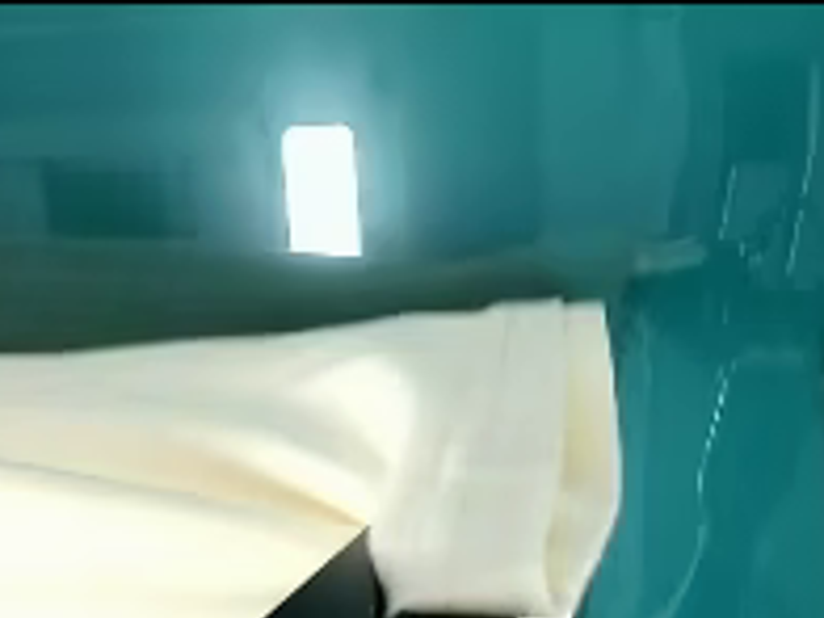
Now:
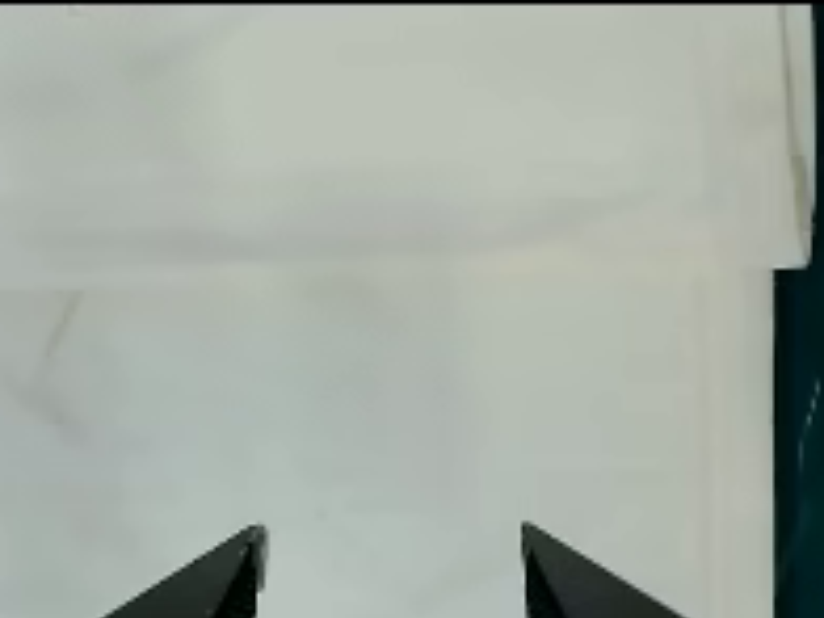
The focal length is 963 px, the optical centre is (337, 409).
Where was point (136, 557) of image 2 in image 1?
out of view
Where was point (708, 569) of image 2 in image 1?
out of view
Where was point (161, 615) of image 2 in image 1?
on the gripper
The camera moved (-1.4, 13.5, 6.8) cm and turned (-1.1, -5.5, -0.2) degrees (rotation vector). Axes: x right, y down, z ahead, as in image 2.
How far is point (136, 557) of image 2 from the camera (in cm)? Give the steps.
Match in image 1: out of view, so can't triangulate
Depth ≈ 36.1 cm
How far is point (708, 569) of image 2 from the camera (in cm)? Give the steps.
Match in image 1: out of view, so can't triangulate
Depth ≈ 27.6 cm
